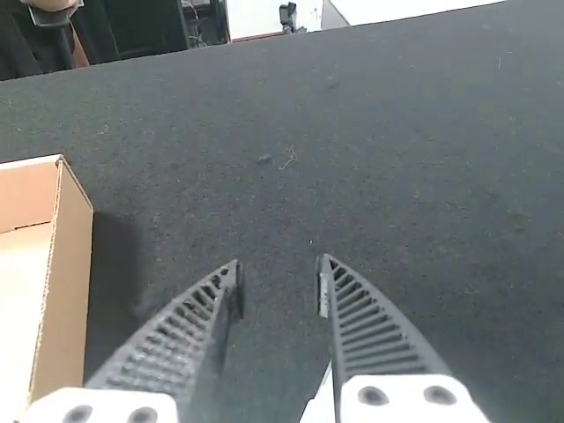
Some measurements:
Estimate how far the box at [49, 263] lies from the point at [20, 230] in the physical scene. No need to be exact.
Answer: About 11 centimeters apart.
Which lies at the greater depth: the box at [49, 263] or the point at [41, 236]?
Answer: The point at [41, 236] lies farther out.
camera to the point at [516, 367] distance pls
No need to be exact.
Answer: Depth: 20 centimeters.
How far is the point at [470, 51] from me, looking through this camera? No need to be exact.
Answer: Approximately 36 centimeters.
